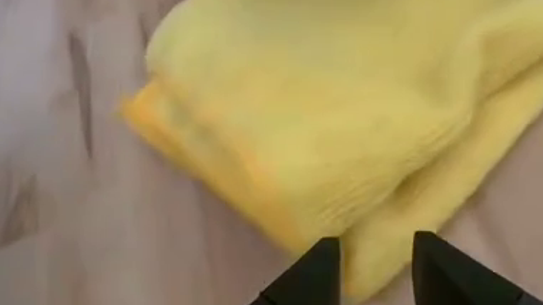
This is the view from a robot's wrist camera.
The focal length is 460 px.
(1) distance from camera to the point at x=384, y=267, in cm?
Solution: approx. 14.8 cm
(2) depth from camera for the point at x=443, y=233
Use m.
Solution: approx. 0.157 m
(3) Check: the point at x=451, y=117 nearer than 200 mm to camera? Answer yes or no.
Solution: yes
